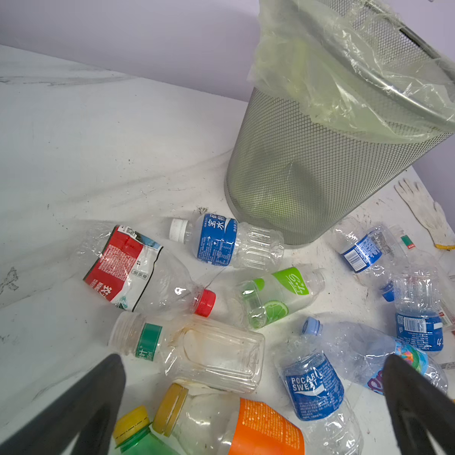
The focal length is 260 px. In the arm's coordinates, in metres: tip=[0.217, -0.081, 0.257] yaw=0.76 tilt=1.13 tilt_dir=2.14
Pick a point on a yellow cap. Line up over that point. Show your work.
Yellow cap: at (167, 414)
Going straight down, the gripper lands at: (173, 405)
Offset right in the image ≈ -0.004 m
Offset up in the image ≈ -0.007 m
Image right, in the arm's axes = (cos(yaw), sin(yaw)) = (cos(0.76), sin(0.76)) = (0.725, 0.689)
Image up, in the arm's axes = (-sin(yaw), cos(yaw)) = (-0.689, 0.725)
Move = offset right * image right + offset up * image up = -0.004 * (0.725, 0.689) + (-0.007) * (-0.689, 0.725) = (0.002, -0.008) m
New position = tip + move = (0.217, -0.081) + (0.002, -0.008) = (0.219, -0.089) m
Distance to move = sqrt(0.002^2 + (-0.008)^2) = 0.008 m
Lined up to begin with (within 0.02 m)? 0.008 < 0.02, so yes
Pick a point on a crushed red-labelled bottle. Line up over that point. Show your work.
Crushed red-labelled bottle: at (134, 273)
Going straight down, the gripper lands at: (173, 405)
Offset right in the image ≈ -0.065 m
Offset up in the image ≈ 0.121 m
Image right, in the arm's axes = (cos(yaw), sin(yaw)) = (cos(0.76), sin(0.76)) = (0.725, 0.689)
Image up, in the arm's axes = (-sin(yaw), cos(yaw)) = (-0.689, 0.725)
Move = offset right * image right + offset up * image up = -0.065 * (0.725, 0.689) + 0.121 * (-0.689, 0.725) = (-0.130, 0.043) m
New position = tip + move = (0.217, -0.081) + (-0.130, 0.043) = (0.087, -0.038) m
Distance to move = sqrt((-0.130)^2 + 0.043^2) = 0.137 m
Lined up to begin with (within 0.02 m)? 0.137 >= 0.02, so no
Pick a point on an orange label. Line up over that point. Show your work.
Orange label: at (266, 435)
Going straight down, the gripper lands at: (173, 405)
Offset right in the image ≈ 0.093 m
Offset up in the image ≈ -0.025 m
Image right, in the arm's axes = (cos(yaw), sin(yaw)) = (cos(0.76), sin(0.76)) = (0.725, 0.689)
Image up, in the arm's axes = (-sin(yaw), cos(yaw)) = (-0.689, 0.725)
Move = offset right * image right + offset up * image up = 0.093 * (0.725, 0.689) + (-0.025) * (-0.689, 0.725) = (0.085, 0.046) m
New position = tip + move = (0.217, -0.081) + (0.085, 0.046) = (0.302, -0.035) m
Distance to move = sqrt(0.085^2 + 0.046^2) = 0.097 m
Lined up to begin with (within 0.02 m)? 0.097 >= 0.02, so no
